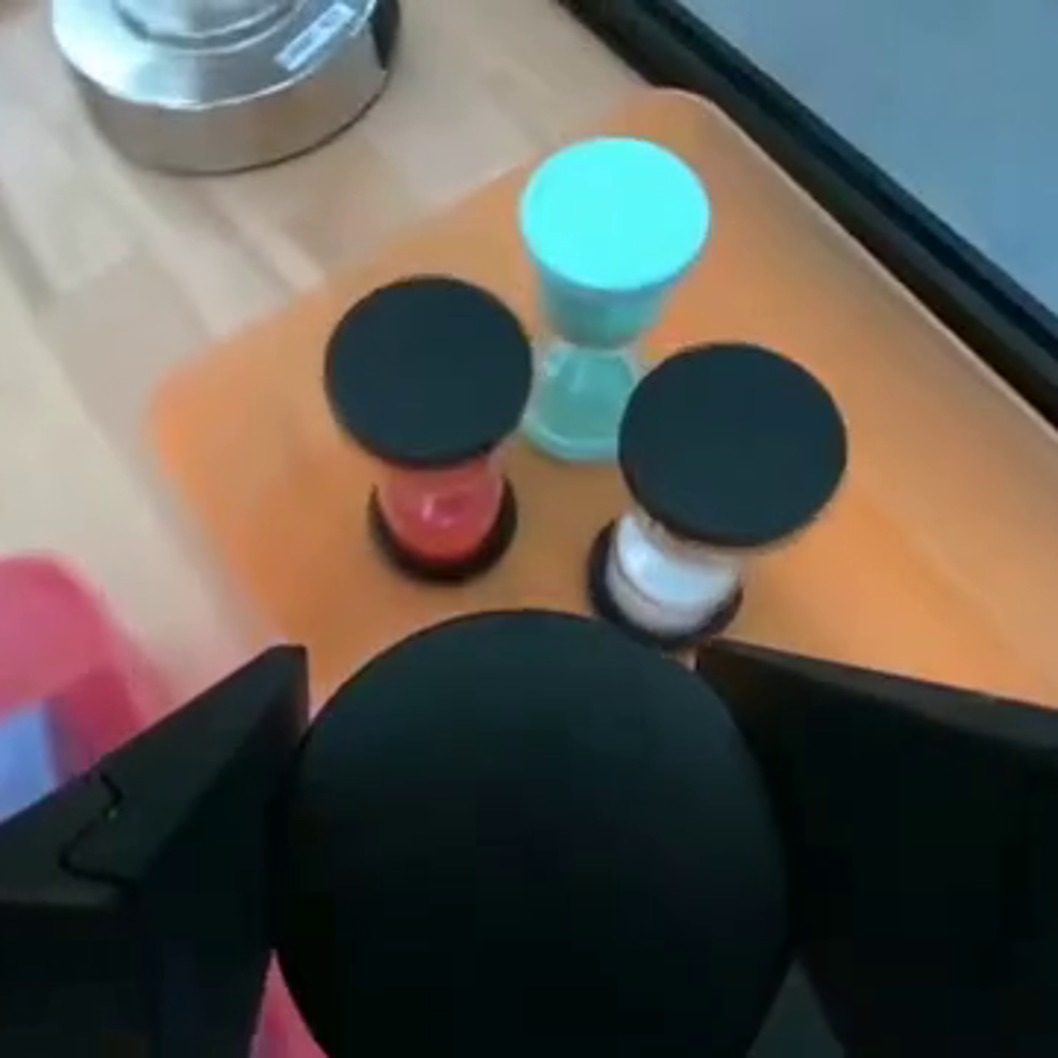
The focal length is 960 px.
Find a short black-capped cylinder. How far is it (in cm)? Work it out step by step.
Pixel: (536, 809)
Opposite edges: (289, 834), (777, 834)
Span in the image = 777 - 289 = 488 px
True span ≈ 4.1 cm
Distance from the camera = focal length × true span / span in the image = 960 × 4.1 / 488 = 8.1 cm
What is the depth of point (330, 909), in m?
0.079
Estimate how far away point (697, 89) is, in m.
0.349
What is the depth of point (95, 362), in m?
0.340
